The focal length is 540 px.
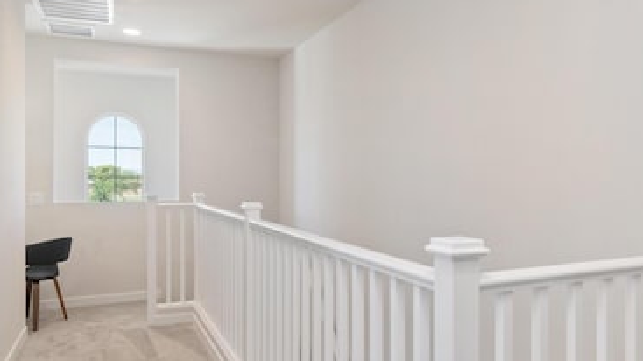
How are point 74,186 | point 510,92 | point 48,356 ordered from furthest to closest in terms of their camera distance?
point 74,186, point 48,356, point 510,92

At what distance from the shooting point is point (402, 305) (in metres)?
1.31

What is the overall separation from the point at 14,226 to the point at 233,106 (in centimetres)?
247

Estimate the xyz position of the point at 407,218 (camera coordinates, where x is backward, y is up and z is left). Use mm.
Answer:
(-3065, -218, -506)

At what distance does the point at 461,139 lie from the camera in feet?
8.38

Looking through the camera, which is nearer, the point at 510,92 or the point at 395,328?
the point at 395,328

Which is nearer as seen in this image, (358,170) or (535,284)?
(535,284)

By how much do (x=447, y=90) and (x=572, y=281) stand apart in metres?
1.61

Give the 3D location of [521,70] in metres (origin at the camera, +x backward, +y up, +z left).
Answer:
(-2.14, 0.45, -0.83)

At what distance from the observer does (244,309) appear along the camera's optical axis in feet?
9.50

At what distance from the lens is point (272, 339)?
7.78 ft

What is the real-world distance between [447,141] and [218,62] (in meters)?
3.38

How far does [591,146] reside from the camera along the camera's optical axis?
5.92ft

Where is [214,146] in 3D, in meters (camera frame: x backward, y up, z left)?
(-5.45, 0.34, 1.03)

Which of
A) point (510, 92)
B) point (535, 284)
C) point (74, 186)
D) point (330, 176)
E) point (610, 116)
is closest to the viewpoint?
point (535, 284)

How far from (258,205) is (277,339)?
0.72m

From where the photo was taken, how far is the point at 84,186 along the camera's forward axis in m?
6.56

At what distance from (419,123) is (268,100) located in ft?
9.57

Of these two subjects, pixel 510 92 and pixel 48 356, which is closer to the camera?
pixel 510 92

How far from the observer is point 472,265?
1066 millimetres

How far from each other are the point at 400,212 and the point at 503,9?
1.33 meters

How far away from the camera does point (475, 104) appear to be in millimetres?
2445

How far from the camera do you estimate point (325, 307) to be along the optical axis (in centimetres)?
175
